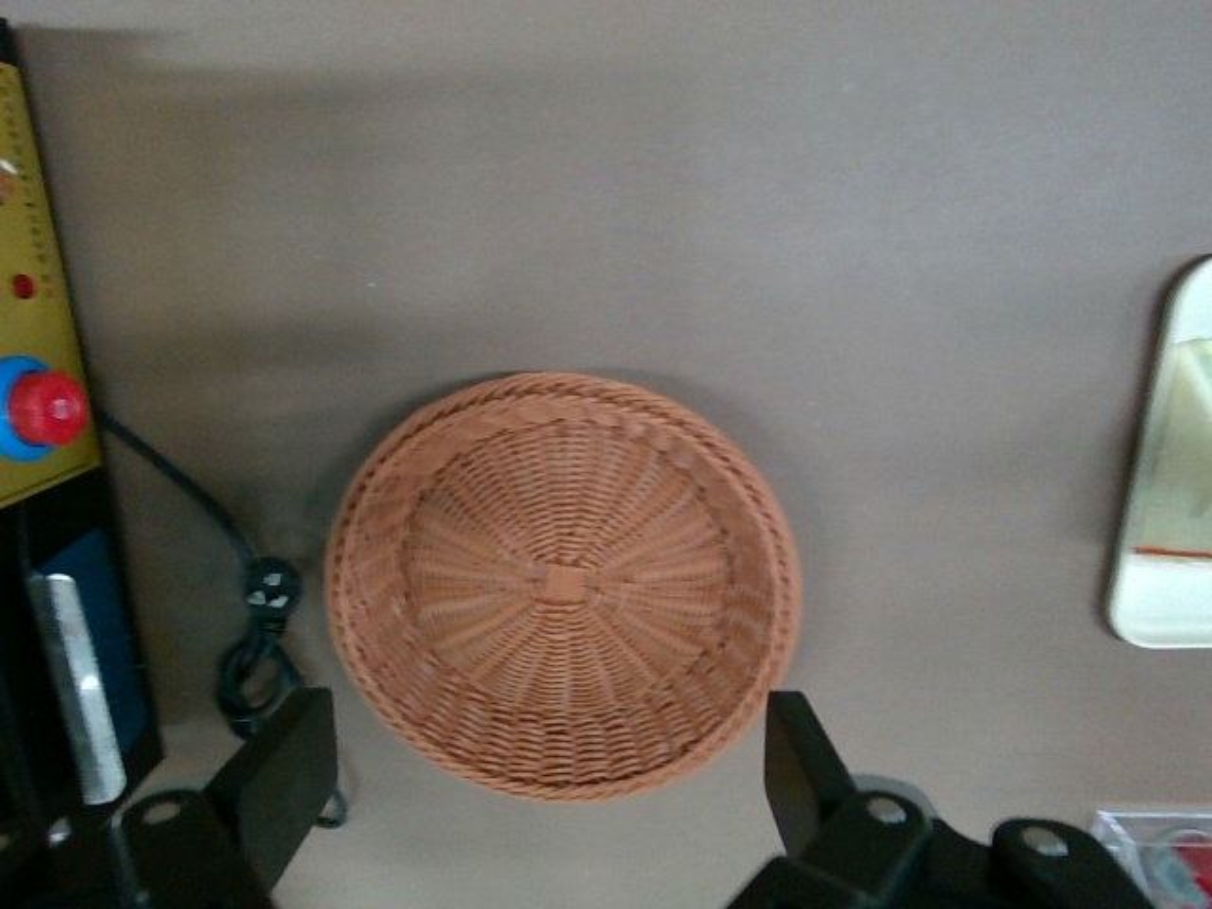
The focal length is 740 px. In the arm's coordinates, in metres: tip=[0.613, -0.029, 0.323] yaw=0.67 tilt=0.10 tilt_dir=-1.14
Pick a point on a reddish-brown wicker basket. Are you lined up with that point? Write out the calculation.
Reddish-brown wicker basket: pixel (561, 580)
Going straight down, the gripper lands at: (599, 422)
Error right in the image ≈ -0.028 m
Error up in the image ≈ -0.111 m
Image right, in the arm's axes = (cos(yaw), sin(yaw)) = (cos(0.67), sin(0.67)) = (0.784, 0.621)
Image up, in the arm's axes = (-sin(yaw), cos(yaw)) = (-0.621, 0.784)
Move = error right × image right + error up × image up = -0.028 × (0.784, 0.621) + (-0.111) × (-0.621, 0.784) = (0.047, -0.104) m
New position = tip + move = (0.613, -0.029) + (0.047, -0.104) = (0.660, -0.133) m
Distance to move = √(0.047² + (-0.104)²) = 0.114 m
Lined up (within 0.02 m)? 0.114 ≥ 0.02, so no
